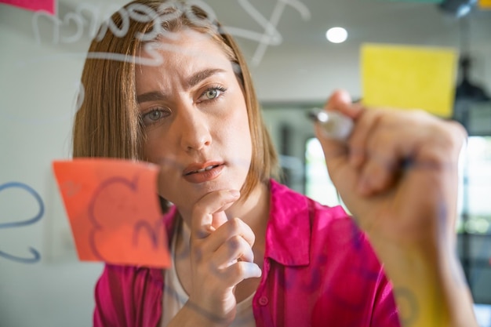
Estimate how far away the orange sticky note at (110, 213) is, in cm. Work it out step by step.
Endpoints: (53, 161), (168, 266)
Physical size ≈ 15.7 cm
Size in pixels = √((168 − 53)² + (266 − 161)²) = 156 px
Focal length ≈ 470 px
Distance from the camera = focal length × physical size ÷ size in pixels = 470 × 15.7 ÷ 156 = 47.3 cm
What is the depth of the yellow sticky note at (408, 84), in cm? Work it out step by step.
Endpoints: (360, 79), (455, 79)
Physical size ≈ 9.3 cm
Size in pixels = 455 − 360 = 95 px
Distance from the camera = focal length × physical size ÷ size in pixels = 470 × 9.3 ÷ 95 = 46.0 cm
